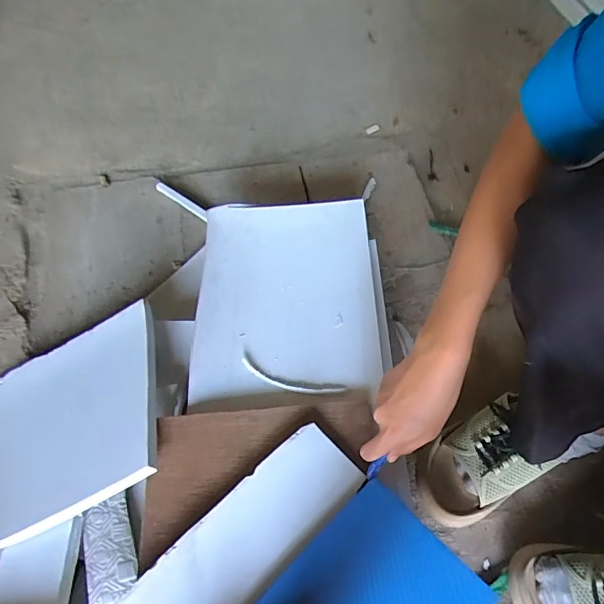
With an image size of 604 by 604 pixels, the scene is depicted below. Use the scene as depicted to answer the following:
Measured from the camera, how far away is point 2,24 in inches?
41.42

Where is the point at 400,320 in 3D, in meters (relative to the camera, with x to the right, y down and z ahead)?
(0.147, 0.029, 0.633)

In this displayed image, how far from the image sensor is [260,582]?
36.6 cm

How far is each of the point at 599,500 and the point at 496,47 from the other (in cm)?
103.5

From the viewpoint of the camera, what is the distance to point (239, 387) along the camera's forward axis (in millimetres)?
500

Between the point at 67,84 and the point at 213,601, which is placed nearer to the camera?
the point at 213,601

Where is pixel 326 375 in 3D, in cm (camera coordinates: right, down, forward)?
(3.1, 8.6, 50.1)

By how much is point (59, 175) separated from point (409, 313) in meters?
0.62

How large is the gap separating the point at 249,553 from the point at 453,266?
30.8 cm

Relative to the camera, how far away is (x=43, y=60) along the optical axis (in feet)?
3.09

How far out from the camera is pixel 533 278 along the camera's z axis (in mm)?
239

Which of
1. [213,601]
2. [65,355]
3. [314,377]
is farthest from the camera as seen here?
[65,355]

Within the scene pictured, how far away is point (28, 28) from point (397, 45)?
0.77 m

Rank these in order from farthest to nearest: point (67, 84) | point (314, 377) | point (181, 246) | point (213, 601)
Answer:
point (67, 84) > point (181, 246) > point (314, 377) > point (213, 601)

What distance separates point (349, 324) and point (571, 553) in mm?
351

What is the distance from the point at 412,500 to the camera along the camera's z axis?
0.48 meters

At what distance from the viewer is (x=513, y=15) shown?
1.19 m

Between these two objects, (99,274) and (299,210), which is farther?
(99,274)

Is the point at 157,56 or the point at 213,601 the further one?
the point at 157,56

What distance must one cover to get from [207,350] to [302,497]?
209mm

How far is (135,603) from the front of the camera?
36.5 centimetres

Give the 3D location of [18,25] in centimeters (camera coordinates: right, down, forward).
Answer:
(-54.8, -53.2, 104.1)

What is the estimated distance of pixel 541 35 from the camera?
3.550 ft
